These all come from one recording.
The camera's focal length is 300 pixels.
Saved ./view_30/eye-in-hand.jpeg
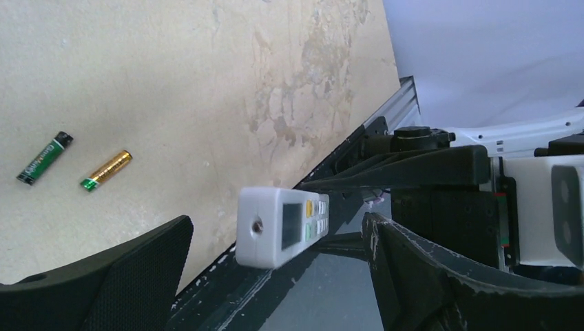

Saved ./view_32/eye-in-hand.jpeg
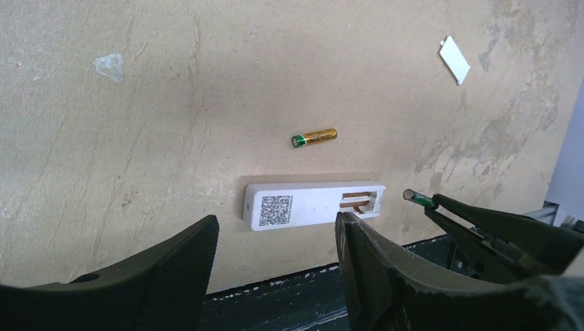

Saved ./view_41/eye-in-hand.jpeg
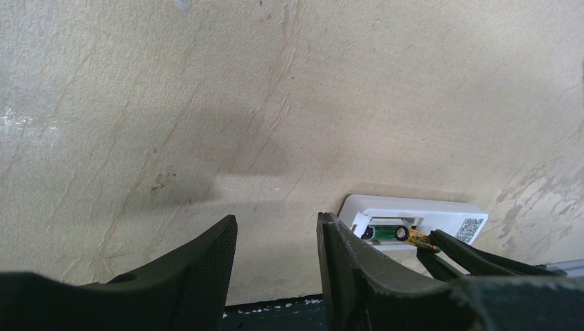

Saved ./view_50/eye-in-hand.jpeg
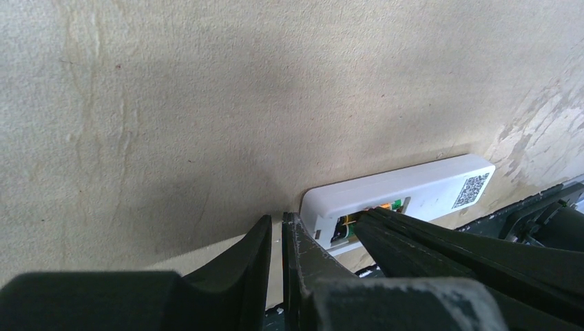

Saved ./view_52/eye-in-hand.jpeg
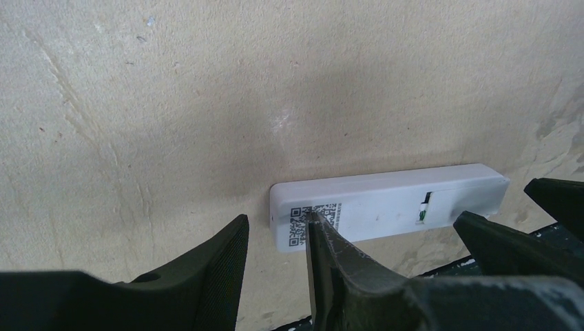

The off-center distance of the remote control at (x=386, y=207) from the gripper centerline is 0.059 meters to the right.
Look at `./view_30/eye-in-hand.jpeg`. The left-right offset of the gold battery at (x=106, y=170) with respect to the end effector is 0.147 meters to the left.
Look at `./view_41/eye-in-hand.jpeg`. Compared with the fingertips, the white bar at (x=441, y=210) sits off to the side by 0.118 meters to the right.
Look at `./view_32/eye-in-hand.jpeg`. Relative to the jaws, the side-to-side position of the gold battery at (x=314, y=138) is 0.024 meters to the right.
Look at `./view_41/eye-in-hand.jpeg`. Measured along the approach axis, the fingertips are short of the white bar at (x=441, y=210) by 0.044 meters.
